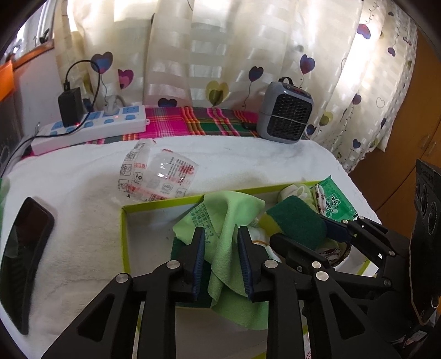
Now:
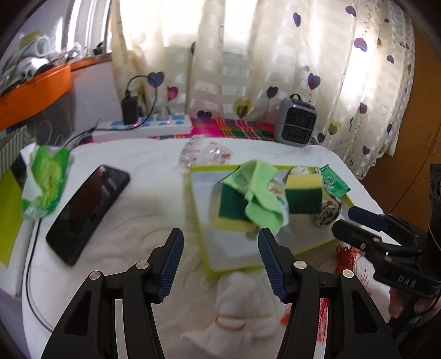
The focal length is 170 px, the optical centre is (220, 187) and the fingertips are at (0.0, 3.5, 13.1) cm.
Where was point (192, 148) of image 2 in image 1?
[136, 162]
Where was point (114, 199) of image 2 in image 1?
[40, 254]
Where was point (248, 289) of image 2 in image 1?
out of view
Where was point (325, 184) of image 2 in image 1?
[328, 207]
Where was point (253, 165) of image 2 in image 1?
[223, 203]
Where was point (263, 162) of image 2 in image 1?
[239, 199]
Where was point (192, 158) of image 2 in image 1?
[136, 176]
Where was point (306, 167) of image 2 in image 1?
[303, 186]
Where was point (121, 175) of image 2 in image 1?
[44, 215]
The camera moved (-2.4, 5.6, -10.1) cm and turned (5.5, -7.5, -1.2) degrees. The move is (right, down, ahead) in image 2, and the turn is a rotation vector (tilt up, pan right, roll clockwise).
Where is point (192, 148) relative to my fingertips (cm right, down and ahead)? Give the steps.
Match in image 1: (136, 162)
Lens distortion: too large to triangulate
Estimated depth ≈ 28.7 cm
Right of the camera = (x − centre x) × depth / focal length = (192 − 220) × 28.7 / 170 = -4.7 cm
Down from the camera = (y − centre y) × depth / focal length = (148 − 187) × 28.7 / 170 = -6.6 cm
Offset = (right, down, depth) − fingertips = (-4.7, -6.6, 28.7) − (0.0, 3.5, 13.1) = (-4.7, -10.1, 15.6) cm
Between the fingers? no
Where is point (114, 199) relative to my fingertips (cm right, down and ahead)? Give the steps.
Match in image 1: (40, 254)
Lens distortion: too large to triangulate
Estimated depth ≈ 20.2 cm
Right of the camera ≈ -14.5 cm
Down from the camera ≈ 1.7 cm
Offset = (right, down, depth) − fingertips = (-14.5, 1.7, 20.2) − (0.0, 3.5, 13.1) = (-14.5, -1.8, 7.1) cm
Between the fingers? no
